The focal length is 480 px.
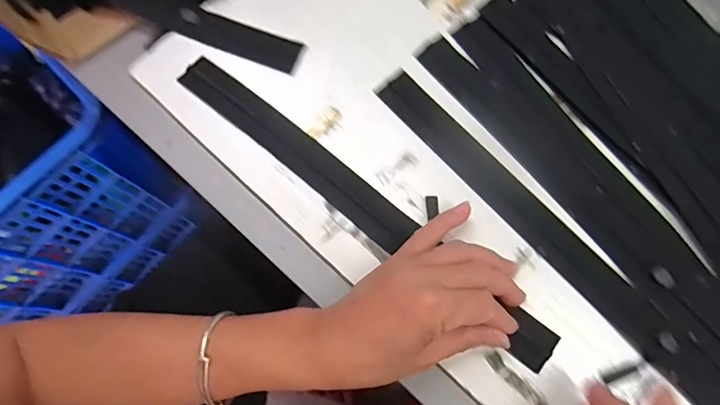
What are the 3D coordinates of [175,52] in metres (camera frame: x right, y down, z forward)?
(-0.153, -0.125, 0.395)

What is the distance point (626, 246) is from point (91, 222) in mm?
665

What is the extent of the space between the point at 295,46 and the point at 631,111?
273 millimetres

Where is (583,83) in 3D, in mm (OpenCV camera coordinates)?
(179, -95, 381)

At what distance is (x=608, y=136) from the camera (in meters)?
0.367

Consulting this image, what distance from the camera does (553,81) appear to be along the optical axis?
1.261 ft

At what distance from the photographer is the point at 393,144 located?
0.375m

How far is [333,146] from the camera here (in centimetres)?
37.5

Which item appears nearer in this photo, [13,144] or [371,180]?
[371,180]

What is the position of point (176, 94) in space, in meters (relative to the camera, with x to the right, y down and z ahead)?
(-0.151, -0.088, 0.391)

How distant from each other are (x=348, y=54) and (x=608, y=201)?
23.2cm

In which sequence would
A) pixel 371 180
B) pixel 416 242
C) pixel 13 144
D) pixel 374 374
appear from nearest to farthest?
1. pixel 374 374
2. pixel 416 242
3. pixel 371 180
4. pixel 13 144

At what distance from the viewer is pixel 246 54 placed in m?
0.401

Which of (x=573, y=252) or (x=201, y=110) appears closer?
(x=573, y=252)

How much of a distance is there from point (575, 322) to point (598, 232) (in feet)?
0.223

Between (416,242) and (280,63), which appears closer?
(416,242)

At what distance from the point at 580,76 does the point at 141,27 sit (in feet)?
1.216

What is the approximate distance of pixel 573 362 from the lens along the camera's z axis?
12.87 inches

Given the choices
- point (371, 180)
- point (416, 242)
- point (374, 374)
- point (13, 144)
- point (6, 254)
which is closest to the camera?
point (374, 374)

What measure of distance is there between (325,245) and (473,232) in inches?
4.32

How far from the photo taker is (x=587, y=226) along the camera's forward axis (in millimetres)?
351

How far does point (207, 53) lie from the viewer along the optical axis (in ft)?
1.307

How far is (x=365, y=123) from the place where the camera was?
381 mm
